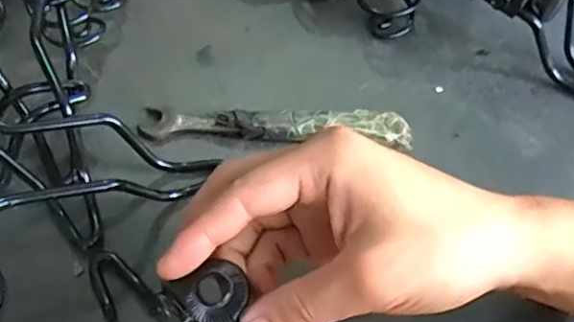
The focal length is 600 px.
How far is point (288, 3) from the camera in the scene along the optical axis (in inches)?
18.12

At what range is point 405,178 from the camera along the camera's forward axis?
24.4cm

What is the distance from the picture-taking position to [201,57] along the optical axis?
429 millimetres

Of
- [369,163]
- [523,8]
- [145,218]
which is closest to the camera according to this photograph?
[369,163]

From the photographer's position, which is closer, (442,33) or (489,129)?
(489,129)

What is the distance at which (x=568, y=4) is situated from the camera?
41.2cm

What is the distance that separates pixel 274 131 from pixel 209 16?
12.5cm

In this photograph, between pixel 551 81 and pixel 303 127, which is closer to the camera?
pixel 303 127

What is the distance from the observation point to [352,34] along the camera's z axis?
0.45 meters

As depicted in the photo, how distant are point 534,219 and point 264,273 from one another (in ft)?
0.39

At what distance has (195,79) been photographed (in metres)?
0.42

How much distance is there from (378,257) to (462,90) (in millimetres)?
218

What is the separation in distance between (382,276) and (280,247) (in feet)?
0.22

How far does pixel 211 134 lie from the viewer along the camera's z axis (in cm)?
38.9

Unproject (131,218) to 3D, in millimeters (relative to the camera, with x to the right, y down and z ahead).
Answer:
(-90, 33, 350)

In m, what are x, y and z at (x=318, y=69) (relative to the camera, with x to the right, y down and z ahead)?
(0.022, -0.064, 0.424)

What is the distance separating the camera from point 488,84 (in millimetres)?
418

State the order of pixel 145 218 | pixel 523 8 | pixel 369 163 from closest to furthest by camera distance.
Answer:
1. pixel 369 163
2. pixel 145 218
3. pixel 523 8

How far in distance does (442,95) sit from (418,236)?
0.20m

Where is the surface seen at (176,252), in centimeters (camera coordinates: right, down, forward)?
(-4.7, 3.8, 25.3)

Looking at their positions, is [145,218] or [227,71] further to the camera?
[227,71]

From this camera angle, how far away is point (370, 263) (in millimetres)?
232

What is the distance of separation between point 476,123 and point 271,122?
133 millimetres
